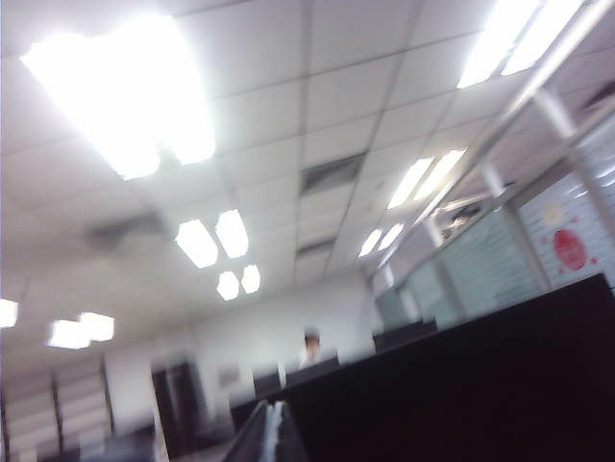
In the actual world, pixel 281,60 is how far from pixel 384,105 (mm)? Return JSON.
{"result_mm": 982}
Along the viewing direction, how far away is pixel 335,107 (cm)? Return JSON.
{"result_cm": 280.0}
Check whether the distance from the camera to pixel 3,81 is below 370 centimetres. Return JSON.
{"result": true}
